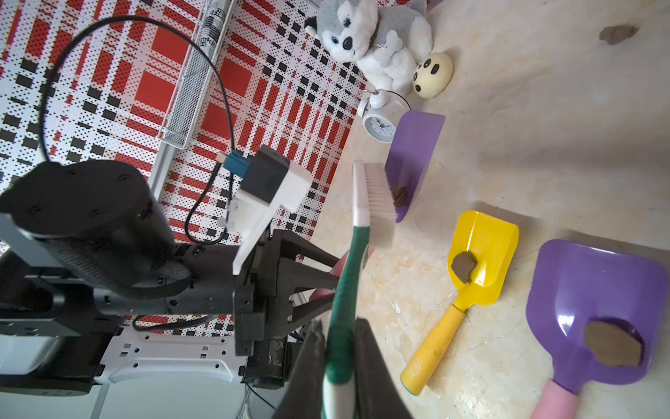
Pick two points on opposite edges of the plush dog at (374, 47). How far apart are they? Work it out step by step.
Actual size ~ 21.1 cm
Opposite edges: (324, 47), (431, 47)
Apparent size = 431 - 324 = 107 px
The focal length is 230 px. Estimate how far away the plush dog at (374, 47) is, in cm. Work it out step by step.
Depth = focal length * actual size / apparent size = 230 * 21.1 / 107 = 45.4 cm
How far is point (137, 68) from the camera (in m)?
0.527
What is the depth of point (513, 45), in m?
0.312
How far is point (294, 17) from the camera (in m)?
0.645
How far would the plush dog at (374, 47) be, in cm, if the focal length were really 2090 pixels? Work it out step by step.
Depth = focal length * actual size / apparent size = 2090 * 21.1 / 107 = 412.1 cm
